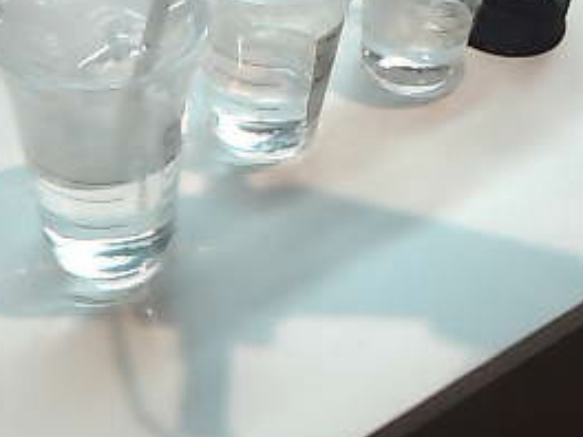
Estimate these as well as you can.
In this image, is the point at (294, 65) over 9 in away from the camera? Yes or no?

yes

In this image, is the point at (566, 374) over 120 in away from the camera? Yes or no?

no

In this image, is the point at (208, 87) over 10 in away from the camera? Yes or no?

yes

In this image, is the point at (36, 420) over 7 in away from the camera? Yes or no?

yes

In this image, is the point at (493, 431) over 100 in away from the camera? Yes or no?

no

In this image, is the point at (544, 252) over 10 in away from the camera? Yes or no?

yes

